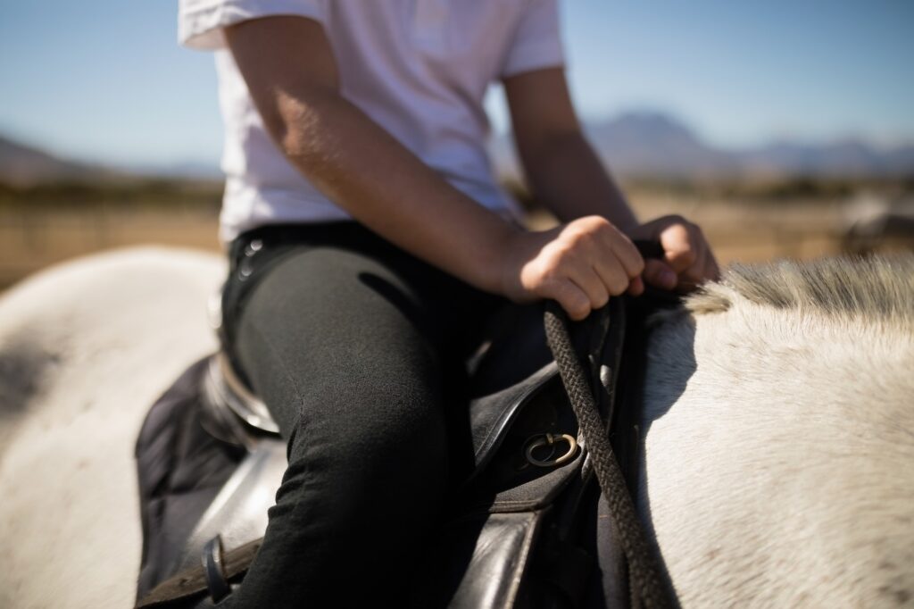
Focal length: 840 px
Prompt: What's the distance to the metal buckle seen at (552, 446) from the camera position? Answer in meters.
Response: roughly 0.503 m

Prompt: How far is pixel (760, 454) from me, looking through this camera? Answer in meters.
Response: roughly 0.460 m

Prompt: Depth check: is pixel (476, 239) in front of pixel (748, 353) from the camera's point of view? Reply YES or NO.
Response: NO

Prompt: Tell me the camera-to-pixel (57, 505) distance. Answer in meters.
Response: roughly 0.709 m

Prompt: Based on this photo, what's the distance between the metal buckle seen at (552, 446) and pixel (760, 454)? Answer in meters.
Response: roughly 0.117 m

